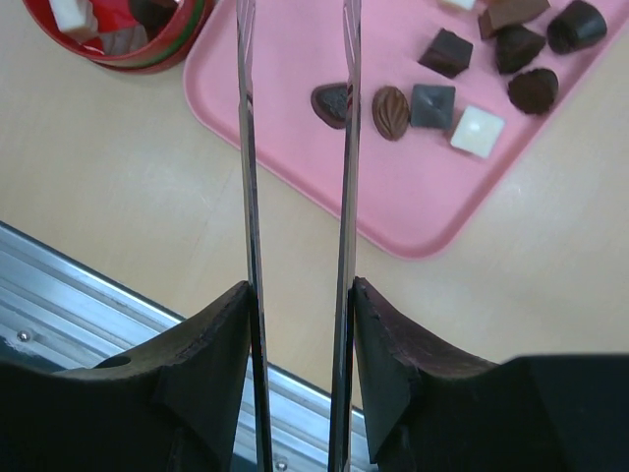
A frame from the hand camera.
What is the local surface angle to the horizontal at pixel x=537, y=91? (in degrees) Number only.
50
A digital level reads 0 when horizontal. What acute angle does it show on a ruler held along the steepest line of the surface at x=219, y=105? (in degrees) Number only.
0
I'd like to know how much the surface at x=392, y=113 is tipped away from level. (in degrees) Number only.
5
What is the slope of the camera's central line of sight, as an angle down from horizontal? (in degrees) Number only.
77
